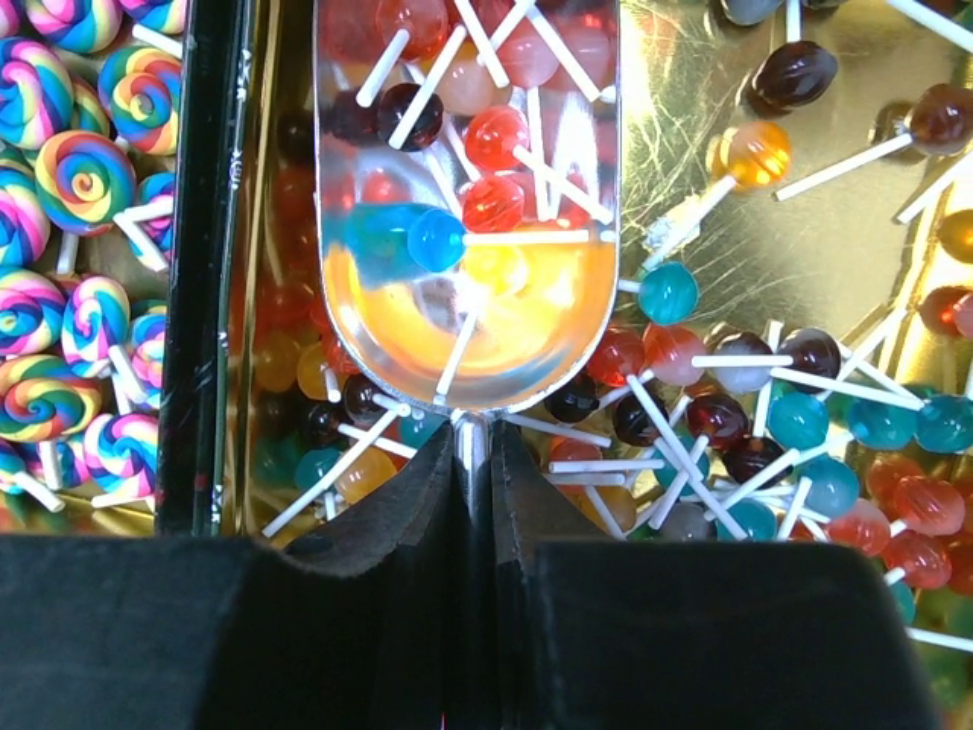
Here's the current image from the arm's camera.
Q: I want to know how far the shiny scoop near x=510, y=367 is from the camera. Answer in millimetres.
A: 118 mm
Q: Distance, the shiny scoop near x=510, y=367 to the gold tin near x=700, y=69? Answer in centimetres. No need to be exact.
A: 9 cm
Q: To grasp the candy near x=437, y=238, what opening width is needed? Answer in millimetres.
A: 12 mm
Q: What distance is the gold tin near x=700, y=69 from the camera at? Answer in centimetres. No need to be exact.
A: 14 cm
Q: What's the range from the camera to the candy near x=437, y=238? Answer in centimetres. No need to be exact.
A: 12 cm
